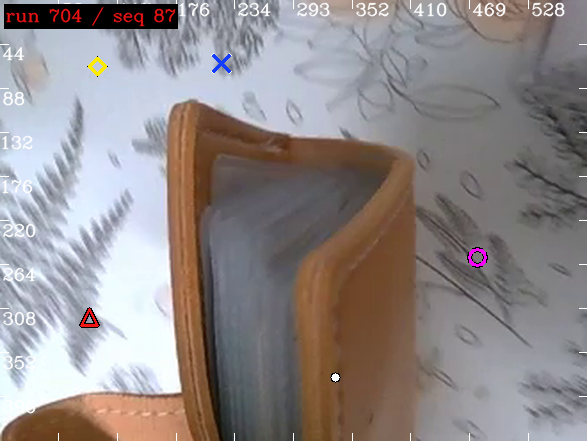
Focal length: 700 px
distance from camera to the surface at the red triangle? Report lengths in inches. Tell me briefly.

That's 7.3 inches.

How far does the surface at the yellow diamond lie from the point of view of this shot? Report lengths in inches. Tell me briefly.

Around 7.4 inches.

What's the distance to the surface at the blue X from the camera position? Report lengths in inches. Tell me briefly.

7.2 inches, roughly.

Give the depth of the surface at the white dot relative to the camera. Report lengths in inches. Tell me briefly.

Estimated at 3.4 inches.

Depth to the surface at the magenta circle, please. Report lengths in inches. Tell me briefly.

Approximately 6.8 inches.

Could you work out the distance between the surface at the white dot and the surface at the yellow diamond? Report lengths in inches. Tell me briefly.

I'd say 5.1 inches.

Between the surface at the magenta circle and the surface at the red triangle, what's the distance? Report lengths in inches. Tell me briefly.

approx 4.0 inches

